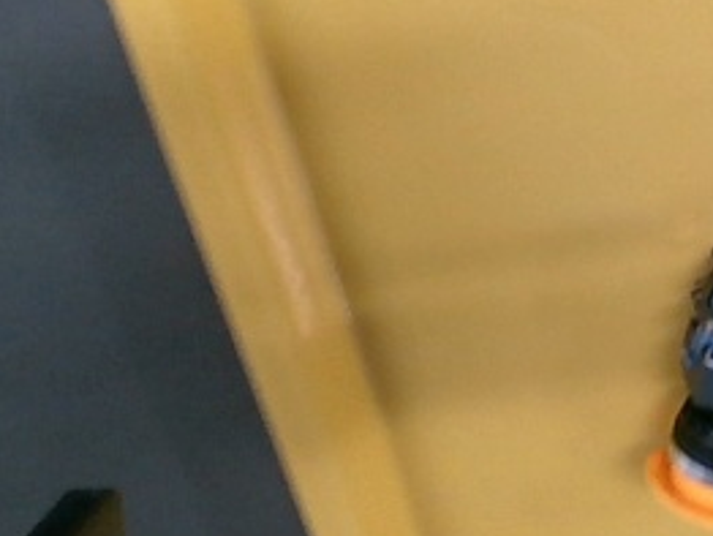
* **point (597, 523) distance from lens:** 14.4 in
* **larger camera distance point (268, 300) or point (31, 390):** Point (31, 390)
* **point (423, 306) depth estimate:** 13.1 in
* **point (387, 170) depth estimate:** 12.3 in
* **point (210, 327) depth (from camera):** 13.9 in
* **point (507, 191) depth (from camera):** 12.2 in
